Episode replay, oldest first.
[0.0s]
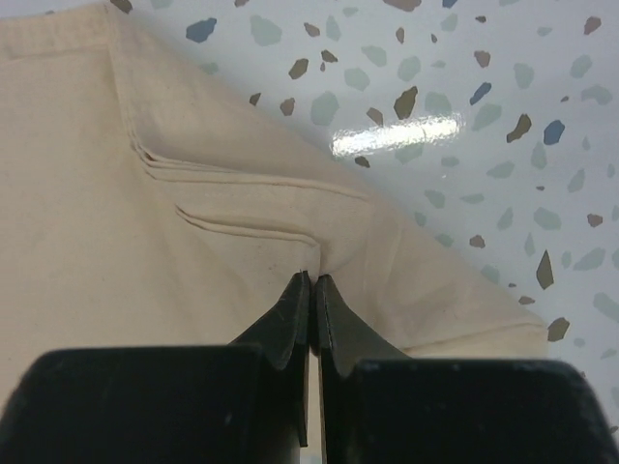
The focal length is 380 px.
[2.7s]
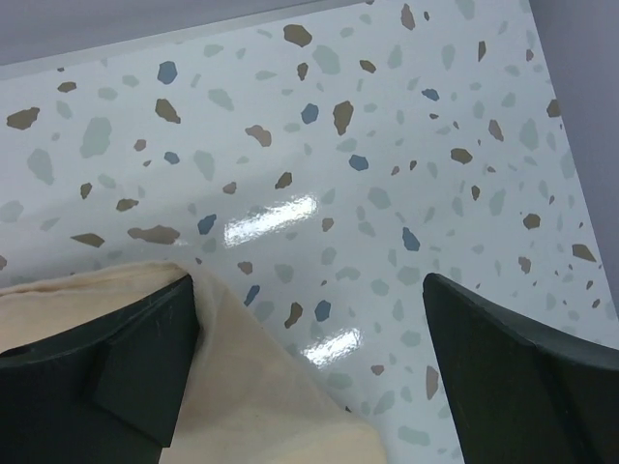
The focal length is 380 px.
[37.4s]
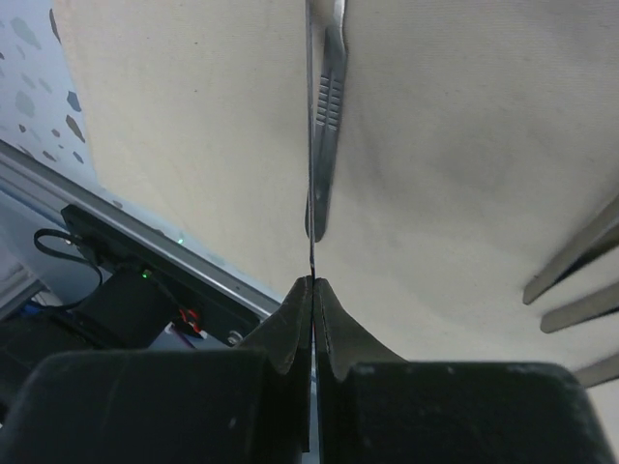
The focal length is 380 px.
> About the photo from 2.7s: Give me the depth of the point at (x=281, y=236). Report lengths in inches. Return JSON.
{"answer_in": 10.8}
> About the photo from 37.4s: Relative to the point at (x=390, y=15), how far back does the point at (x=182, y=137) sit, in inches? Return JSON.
{"answer_in": 3.4}
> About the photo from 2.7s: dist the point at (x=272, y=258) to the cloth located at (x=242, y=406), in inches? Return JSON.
{"answer_in": 4.0}
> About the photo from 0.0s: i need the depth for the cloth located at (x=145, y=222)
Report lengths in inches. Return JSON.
{"answer_in": 9.2}
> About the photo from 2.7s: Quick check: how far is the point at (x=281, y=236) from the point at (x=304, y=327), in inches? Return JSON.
{"answer_in": 2.7}
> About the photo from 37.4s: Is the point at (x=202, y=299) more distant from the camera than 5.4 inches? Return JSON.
{"answer": true}
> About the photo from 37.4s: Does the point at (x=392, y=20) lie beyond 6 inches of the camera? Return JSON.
{"answer": false}
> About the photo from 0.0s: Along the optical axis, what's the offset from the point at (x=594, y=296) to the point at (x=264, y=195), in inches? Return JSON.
{"answer_in": -2.1}
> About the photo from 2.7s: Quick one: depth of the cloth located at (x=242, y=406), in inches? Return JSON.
{"answer_in": 9.9}
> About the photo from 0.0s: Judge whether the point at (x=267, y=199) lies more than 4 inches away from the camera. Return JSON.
{"answer": true}
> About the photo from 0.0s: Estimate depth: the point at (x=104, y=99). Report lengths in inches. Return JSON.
{"answer_in": 8.7}
